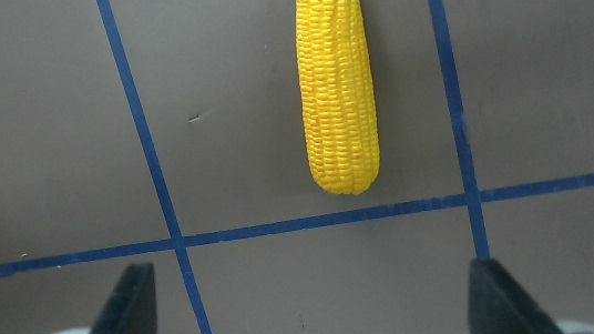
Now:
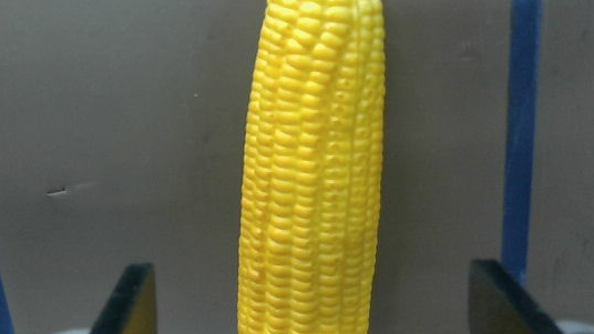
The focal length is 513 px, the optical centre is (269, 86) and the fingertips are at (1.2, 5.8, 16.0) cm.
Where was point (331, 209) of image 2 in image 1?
[345, 78]
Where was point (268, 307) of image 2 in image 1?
[323, 137]
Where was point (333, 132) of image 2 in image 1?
[339, 39]
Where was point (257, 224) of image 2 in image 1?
[310, 95]
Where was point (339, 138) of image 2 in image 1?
[343, 41]
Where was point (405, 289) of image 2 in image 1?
[399, 135]
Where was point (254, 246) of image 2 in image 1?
[310, 107]
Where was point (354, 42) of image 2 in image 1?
out of view
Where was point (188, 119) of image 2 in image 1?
[263, 61]
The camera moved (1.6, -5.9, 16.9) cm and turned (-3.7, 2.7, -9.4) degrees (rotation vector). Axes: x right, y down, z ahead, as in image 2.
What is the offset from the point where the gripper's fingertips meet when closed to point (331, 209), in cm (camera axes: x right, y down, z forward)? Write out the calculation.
Same point in image 1: (345, 78)
Lens distortion: small
With the camera's turn undone = (345, 78) rotated by (3.7, -2.7, 9.4) degrees = (324, 56)
Parallax in y = 56 - 209 = -153 px
Pixels from centre = 56 - 86 = -30 px
Depth = (focal length × move down - pixels from centre × move ahead) / parallax = (513 × (-5.9) - (-30) × 16.9) / (-153) = (-3026.7 - (-507)) / (-153) = -2519.7 / (-153) = 16.5 cm
Right of the camera = (x - centre x) × depth / focal length = (331 - 269) × 16.5 / 513 = 2.0 cm
Down from the camera = (y - centre y) × depth / focal length = (209 - 86) × 16.5 / 513 = 4.0 cm
Offset = (right, down, depth) - fingertips = (2.0, 4.0, 16.5) - (1.2, 5.8, 16.0) = (0.8, -1.8, 0.5) cm
Would the fingertips close on that exact spot? no
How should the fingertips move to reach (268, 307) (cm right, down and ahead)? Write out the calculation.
Same point in image 1: (323, 137)
Lens distortion: small
With the camera's turn undone = (323, 137) rotated by (3.7, -2.7, 9.4) degrees = (292, 110)
Parallax in y = 110 - 307 = -197 px
Pixels from centre = 110 - 86 = 24 px
Depth = (focal length × move down - pixels from centre × move ahead) / parallax = (513 × (-5.9) - 24 × 16.9) / (-197) = (-3026.7 - 405.6) / (-197) = -3432.3 / (-197) = 17.4 cm
Right of the camera = (x - centre x) × depth / focal length = (268 - 269) × 17.4 / 513 = 0.0 cm
Down from the camera = (y - centre y) × depth / focal length = (307 - 86) × 17.4 / 513 = 7.5 cm
Offset = (right, down, depth) - fingertips = (0.0, 7.5, 17.4) - (1.2, 5.8, 16.0) = (-1.2, 1.7, 1.4) cm
Would the fingertips close on that exact spot? no
